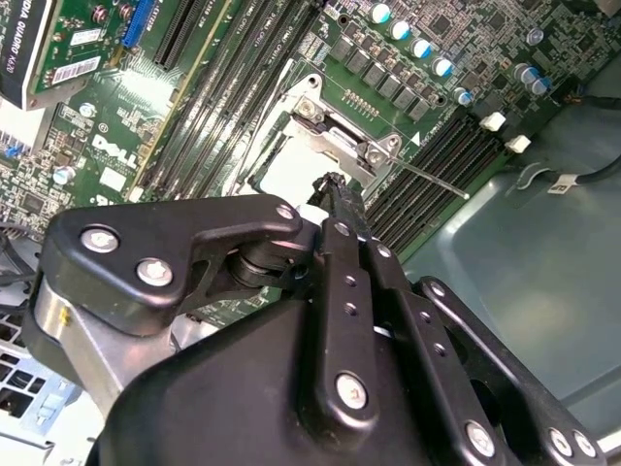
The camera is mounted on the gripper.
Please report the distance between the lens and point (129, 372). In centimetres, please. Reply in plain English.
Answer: 6.6 cm.
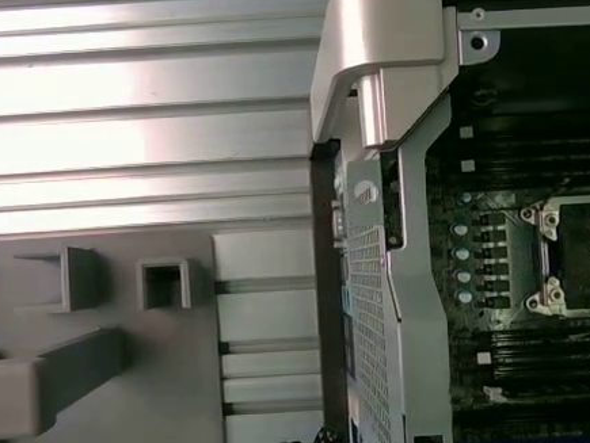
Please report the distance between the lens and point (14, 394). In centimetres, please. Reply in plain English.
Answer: 20.0 cm.
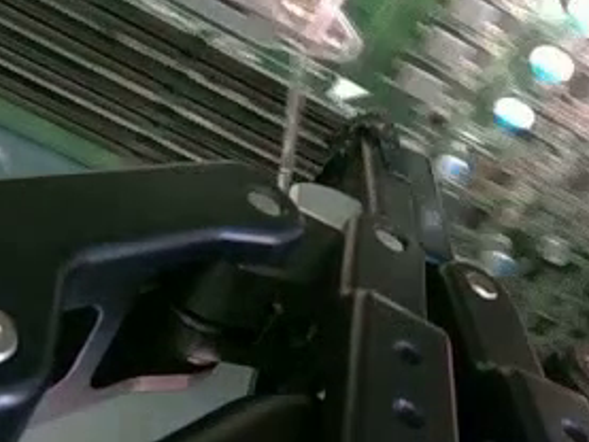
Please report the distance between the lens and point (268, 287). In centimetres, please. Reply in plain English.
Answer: 11.2 cm.
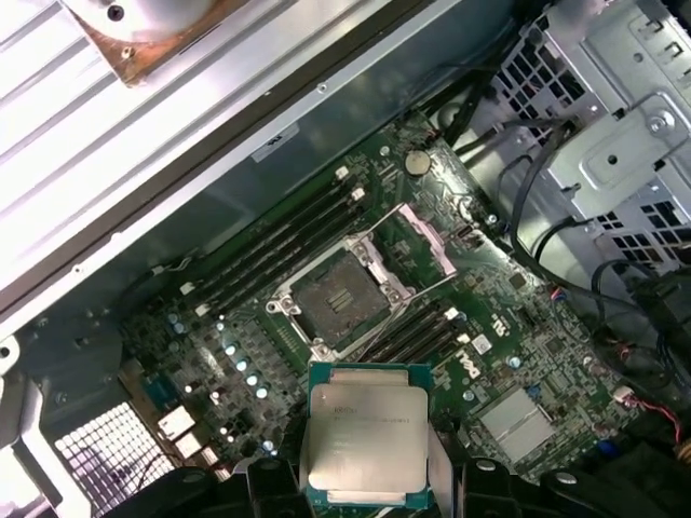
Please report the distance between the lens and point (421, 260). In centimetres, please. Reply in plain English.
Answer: 34.0 cm.
